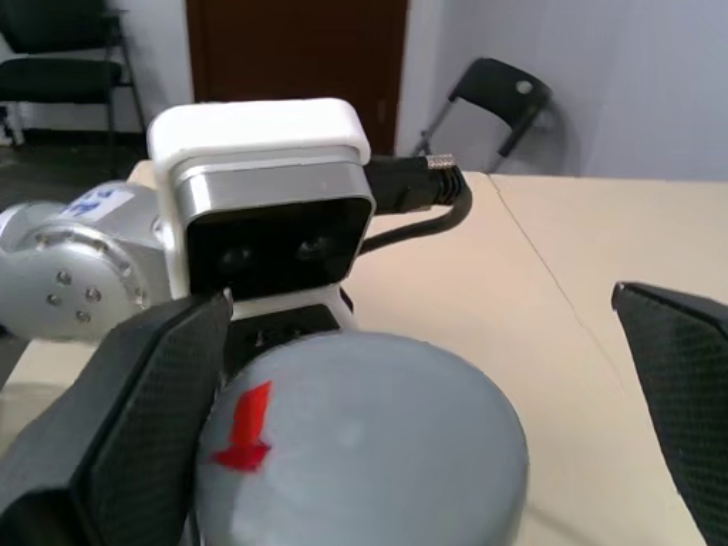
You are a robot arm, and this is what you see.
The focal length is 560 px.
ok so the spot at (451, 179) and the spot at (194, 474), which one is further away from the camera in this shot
the spot at (451, 179)
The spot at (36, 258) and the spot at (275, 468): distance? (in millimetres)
180 millimeters
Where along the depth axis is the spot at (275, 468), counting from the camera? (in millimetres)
74 millimeters
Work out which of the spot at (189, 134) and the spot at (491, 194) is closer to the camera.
the spot at (189, 134)
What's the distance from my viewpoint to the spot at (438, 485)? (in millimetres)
72 millimeters
